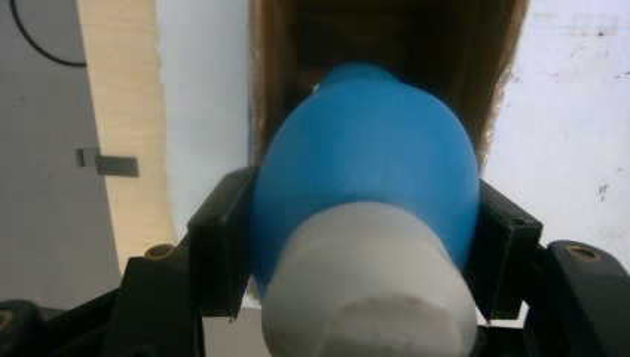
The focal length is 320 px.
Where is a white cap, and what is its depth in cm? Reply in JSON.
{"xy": [369, 296], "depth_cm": 5.0}
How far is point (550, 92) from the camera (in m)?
0.275
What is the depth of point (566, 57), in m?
0.266
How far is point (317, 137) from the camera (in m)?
0.080
